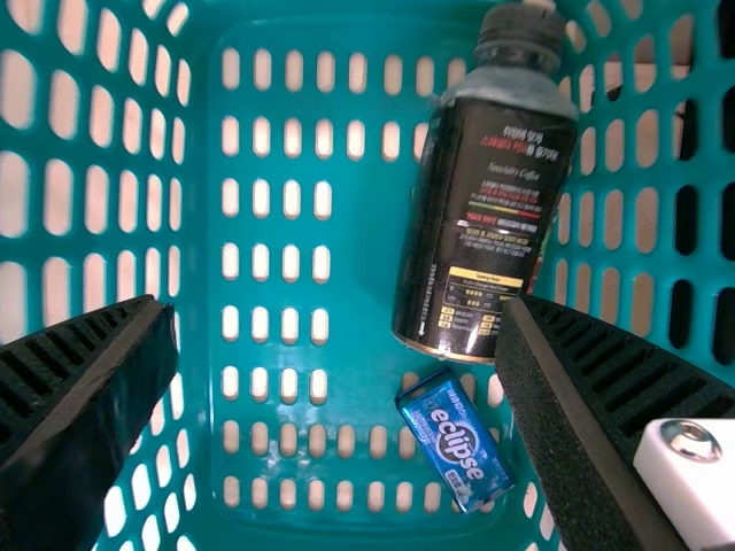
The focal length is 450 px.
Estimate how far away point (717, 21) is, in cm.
14.8
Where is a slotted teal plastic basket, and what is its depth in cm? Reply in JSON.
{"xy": [210, 155], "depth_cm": 25.7}
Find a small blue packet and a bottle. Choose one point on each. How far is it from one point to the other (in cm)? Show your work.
Small blue packet: pixel (438, 410), depth ≈ 25.5 cm
Bottle: pixel (501, 138), depth ≈ 19.2 cm
Difference across the image ≈ 13.8 cm
Depth difference = 25.5 − 19.2 = 6.3 cm
Distance = √(difference across the image² + depth difference²) = √(13.8² + 6.3²) = 15.2 cm
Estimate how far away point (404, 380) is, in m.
0.274
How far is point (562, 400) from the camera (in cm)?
7.9
